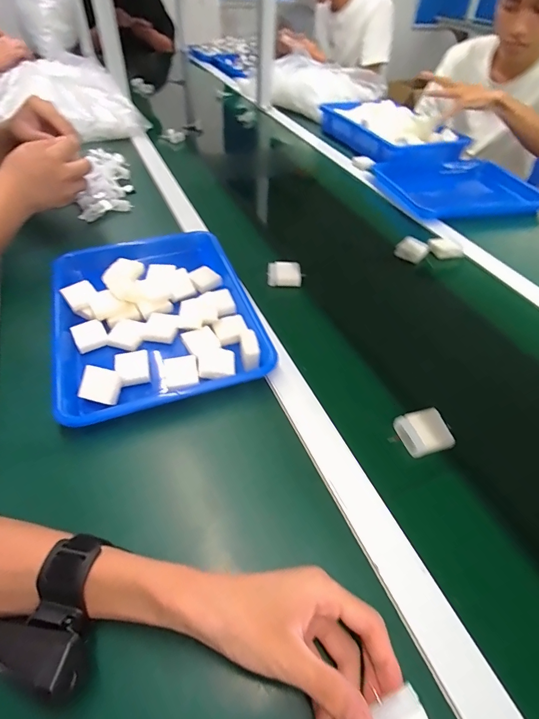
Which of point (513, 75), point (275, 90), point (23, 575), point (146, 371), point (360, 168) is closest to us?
point (23, 575)

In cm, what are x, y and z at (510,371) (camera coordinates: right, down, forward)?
(36.4, 1.9, 58.2)

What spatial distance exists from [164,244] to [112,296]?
154 millimetres

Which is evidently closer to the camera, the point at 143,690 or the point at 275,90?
the point at 143,690

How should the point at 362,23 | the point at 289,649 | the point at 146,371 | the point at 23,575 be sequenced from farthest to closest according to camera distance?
1. the point at 362,23
2. the point at 146,371
3. the point at 23,575
4. the point at 289,649

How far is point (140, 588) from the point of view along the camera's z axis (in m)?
0.27

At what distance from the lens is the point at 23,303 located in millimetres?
585

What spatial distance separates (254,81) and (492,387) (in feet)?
4.07

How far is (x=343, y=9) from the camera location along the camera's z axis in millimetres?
1436

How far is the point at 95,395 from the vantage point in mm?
423

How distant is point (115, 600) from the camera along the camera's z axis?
269 mm

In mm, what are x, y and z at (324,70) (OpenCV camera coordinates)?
(171, -898, 1200)

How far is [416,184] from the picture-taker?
0.93m

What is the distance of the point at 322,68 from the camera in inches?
47.25

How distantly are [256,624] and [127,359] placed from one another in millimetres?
309

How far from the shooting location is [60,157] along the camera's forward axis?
55.4cm

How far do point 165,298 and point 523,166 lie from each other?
3.780 ft

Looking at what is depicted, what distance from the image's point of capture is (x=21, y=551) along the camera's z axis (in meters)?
0.29

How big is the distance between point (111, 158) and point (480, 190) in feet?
2.74

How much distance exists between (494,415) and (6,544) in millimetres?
606

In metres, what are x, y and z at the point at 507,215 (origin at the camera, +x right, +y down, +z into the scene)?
(0.498, -0.300, 0.808)

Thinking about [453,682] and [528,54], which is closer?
[453,682]

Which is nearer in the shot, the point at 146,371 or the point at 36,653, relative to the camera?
the point at 36,653
